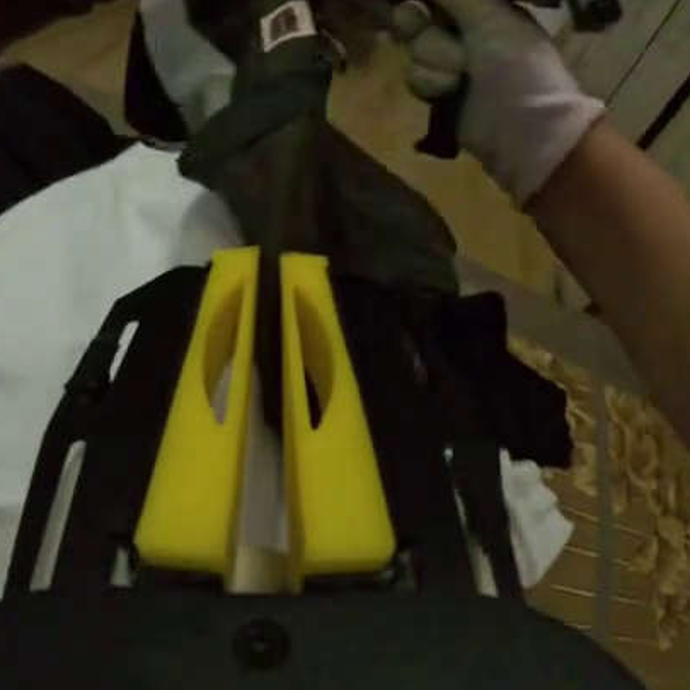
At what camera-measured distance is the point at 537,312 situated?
111.1 centimetres

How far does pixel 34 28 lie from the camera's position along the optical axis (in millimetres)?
1854

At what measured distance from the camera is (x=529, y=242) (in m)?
2.58

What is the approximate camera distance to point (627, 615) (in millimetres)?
762

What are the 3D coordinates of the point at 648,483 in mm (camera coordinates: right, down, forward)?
(686, 321, 966)

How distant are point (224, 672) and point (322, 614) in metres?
0.01

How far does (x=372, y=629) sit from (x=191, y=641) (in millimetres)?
22

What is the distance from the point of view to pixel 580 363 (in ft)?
3.52

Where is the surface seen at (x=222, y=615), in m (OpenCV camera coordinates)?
(-0.014, 0.034, 0.053)

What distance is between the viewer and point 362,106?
8.843 ft

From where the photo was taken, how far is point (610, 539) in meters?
0.84

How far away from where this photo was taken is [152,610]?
2.05 inches

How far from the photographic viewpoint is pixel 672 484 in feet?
3.26

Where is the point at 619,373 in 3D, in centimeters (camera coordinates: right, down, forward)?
(68.7, 8.6, 111.8)
